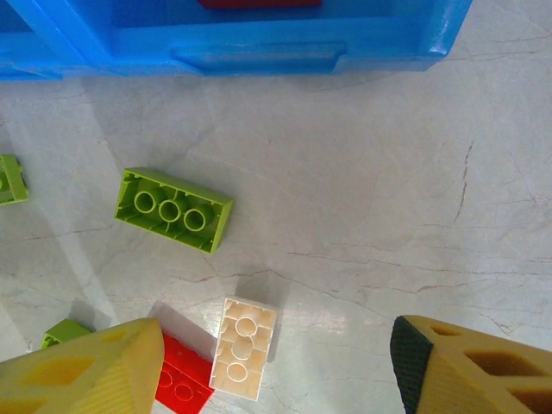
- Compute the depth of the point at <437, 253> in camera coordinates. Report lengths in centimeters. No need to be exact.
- 20 centimeters
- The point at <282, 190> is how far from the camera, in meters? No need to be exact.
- 0.21 meters
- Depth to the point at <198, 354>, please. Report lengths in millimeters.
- 236 millimeters
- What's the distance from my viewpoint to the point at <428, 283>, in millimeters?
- 202 millimeters
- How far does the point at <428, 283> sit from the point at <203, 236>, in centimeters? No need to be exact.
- 14 centimeters
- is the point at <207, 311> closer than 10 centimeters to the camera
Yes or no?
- no
